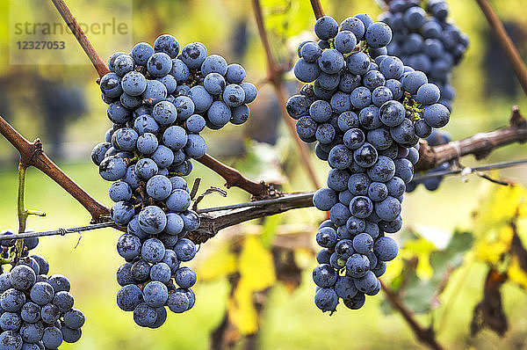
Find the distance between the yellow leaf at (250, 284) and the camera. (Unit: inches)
31 inches
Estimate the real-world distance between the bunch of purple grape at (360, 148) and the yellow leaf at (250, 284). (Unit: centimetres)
36 centimetres
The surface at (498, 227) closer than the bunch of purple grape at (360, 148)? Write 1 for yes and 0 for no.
0
